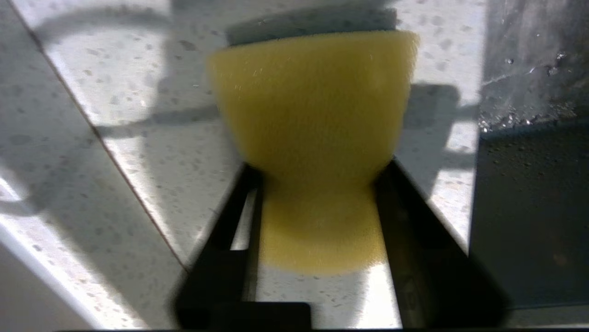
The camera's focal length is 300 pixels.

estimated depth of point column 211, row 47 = 106 mm
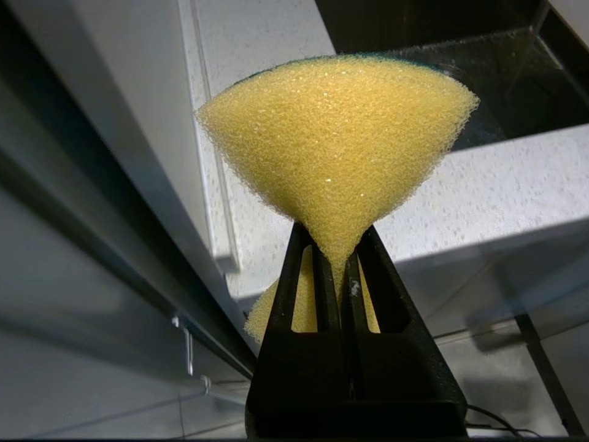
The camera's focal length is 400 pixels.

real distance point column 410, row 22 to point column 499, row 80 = 207 mm
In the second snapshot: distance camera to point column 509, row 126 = 718 mm
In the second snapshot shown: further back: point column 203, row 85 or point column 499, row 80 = point column 499, row 80
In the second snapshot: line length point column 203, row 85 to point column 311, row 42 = 158 mm
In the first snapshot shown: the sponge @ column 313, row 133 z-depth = 100 mm
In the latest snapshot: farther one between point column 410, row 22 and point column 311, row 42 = point column 410, row 22
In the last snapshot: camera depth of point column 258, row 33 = 500 mm
